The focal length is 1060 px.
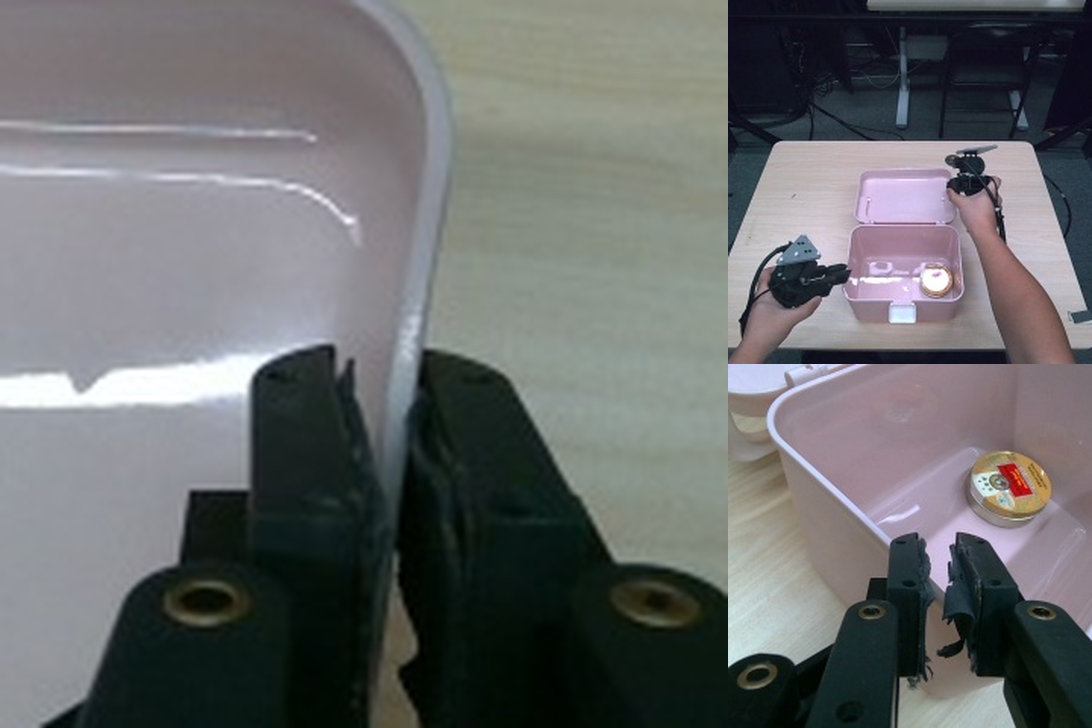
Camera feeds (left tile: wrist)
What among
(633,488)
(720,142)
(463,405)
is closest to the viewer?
(463,405)

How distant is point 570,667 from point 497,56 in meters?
0.202

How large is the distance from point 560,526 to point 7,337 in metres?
0.123

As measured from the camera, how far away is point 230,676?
2.47 inches

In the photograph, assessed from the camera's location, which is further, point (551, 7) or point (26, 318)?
point (551, 7)

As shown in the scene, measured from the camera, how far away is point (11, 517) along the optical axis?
16.6 centimetres

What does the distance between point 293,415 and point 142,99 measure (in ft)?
0.317

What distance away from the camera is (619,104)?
0.241 m

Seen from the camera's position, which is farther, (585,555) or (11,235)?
(11,235)

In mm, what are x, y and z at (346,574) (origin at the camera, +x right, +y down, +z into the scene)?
(-1, 15, 77)

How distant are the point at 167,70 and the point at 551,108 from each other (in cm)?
10.8

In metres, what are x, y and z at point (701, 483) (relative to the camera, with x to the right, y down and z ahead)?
(0.065, 0.023, 0.210)

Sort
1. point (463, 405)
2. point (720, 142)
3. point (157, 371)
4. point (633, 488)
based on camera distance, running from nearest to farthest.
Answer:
point (463, 405), point (157, 371), point (633, 488), point (720, 142)

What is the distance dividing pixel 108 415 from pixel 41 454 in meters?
0.013

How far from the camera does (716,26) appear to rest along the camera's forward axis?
9.63 inches

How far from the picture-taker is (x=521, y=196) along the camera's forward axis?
0.236m

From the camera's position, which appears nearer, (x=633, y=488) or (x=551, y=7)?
(x=633, y=488)

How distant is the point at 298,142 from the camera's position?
0.170 metres

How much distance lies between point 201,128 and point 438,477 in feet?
0.346

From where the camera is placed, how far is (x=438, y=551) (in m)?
0.081

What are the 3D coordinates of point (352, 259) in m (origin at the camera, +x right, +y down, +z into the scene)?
(-0.002, -0.016, 0.167)

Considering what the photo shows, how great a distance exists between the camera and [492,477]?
0.267ft

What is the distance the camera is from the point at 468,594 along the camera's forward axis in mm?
76
